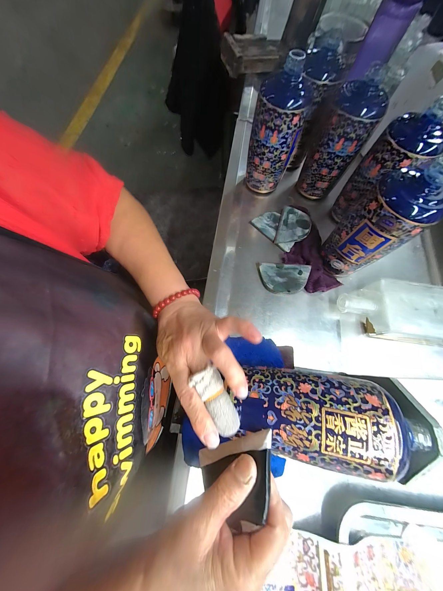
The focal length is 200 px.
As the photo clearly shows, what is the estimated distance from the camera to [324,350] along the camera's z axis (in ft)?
1.07

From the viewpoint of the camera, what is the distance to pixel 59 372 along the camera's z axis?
14.9 cm

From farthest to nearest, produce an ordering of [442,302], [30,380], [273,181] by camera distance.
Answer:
[273,181]
[442,302]
[30,380]

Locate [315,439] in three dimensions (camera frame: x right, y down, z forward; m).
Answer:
(0.081, 0.124, 0.170)

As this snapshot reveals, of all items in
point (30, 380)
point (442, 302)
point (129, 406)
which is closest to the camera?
point (30, 380)

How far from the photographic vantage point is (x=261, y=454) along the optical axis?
168 millimetres

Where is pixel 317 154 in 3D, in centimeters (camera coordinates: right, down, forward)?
(17.4, -25.5, 35.7)

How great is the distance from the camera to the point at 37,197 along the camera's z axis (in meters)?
0.18

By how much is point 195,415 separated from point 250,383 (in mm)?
61

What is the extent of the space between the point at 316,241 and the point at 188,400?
343 mm

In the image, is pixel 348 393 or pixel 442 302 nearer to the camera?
pixel 348 393

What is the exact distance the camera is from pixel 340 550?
22.4 centimetres

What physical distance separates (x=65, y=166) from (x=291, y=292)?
1.121ft

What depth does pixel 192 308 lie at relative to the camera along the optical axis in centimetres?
24.1

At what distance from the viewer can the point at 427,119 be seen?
0.26m

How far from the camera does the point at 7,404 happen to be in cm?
11.8

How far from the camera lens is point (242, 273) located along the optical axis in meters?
0.37

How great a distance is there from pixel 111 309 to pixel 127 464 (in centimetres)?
14.1

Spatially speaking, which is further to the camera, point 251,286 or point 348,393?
point 251,286

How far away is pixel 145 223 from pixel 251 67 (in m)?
0.64

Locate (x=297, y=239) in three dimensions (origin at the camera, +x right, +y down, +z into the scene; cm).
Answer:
(14.4, -10.6, 37.5)

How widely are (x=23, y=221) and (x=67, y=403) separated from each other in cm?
15.1

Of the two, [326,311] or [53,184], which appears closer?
[53,184]
